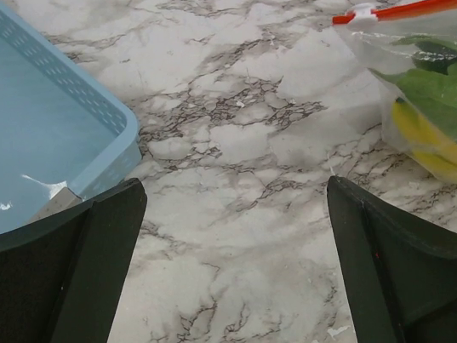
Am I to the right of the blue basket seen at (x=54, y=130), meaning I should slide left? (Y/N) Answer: Y
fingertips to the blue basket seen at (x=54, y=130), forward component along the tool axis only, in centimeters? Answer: 13
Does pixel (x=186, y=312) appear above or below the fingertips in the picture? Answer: below
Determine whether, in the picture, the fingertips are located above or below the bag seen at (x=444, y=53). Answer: below
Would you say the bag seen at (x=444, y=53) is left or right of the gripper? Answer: right
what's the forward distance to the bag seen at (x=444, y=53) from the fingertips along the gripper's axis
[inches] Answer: 4
